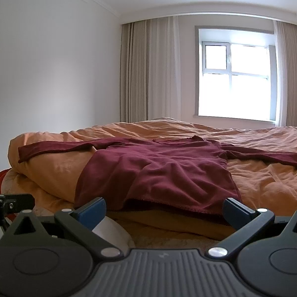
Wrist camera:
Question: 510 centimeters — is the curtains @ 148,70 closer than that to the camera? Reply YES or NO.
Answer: YES

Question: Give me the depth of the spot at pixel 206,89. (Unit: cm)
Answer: 329.7 centimeters

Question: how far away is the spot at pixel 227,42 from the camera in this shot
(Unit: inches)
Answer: 116.0 inches

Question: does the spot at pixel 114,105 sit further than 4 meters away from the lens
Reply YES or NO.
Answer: NO

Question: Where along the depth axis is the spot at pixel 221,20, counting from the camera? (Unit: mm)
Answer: 2413 millimeters

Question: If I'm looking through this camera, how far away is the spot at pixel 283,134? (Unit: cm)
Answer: 80.4 centimeters

